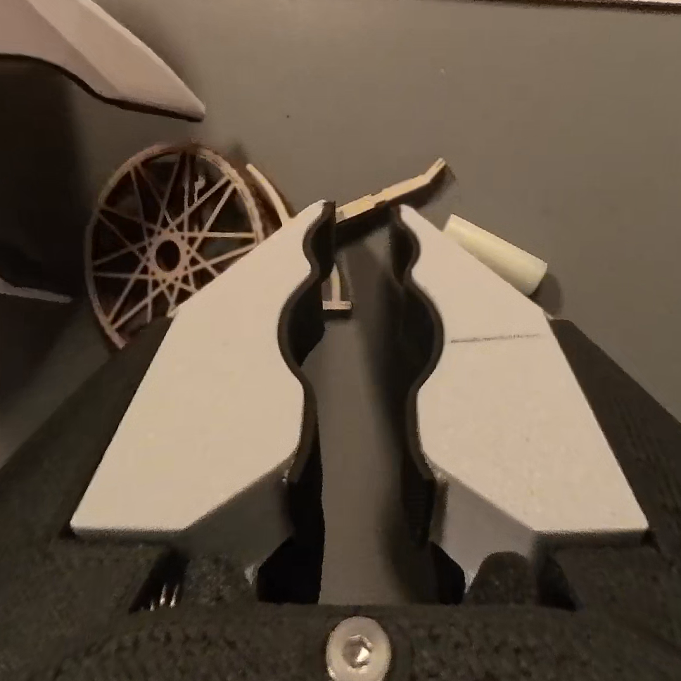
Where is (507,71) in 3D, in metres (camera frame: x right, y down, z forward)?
(0.044, -0.071, 0.137)

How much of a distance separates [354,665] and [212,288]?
6.6 centimetres

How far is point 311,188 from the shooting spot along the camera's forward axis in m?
0.16

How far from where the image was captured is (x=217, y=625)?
0.187 feet

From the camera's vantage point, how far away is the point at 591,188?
13.7 cm

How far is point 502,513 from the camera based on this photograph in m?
0.07

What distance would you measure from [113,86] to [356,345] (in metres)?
0.09

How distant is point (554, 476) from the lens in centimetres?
7.2

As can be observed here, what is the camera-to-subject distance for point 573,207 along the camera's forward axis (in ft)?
0.46

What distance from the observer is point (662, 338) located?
0.455 feet

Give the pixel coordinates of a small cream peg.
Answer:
(497, 254)

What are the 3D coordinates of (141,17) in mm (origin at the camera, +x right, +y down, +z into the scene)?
(-61, -101, 164)

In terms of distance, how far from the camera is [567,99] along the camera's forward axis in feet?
0.44

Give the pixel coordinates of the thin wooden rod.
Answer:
(395, 191)
